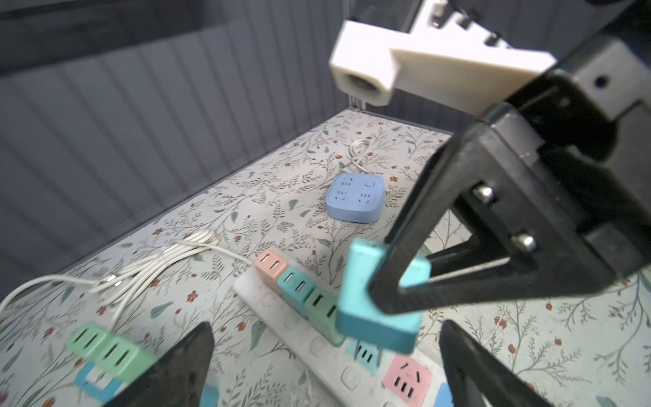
> Would a ruler show the blue square socket box as wider than 7in?
no
> Can you estimate how far the blue square socket box seen at (353, 199) is from the plug seen at (376, 317)?
Just about 11.4in.
> Which of these is closer to the viewer: the plug or the white power strip?
The nearer one is the plug.
> Say the depth of the blue square socket box.
Its depth is about 15.5in.
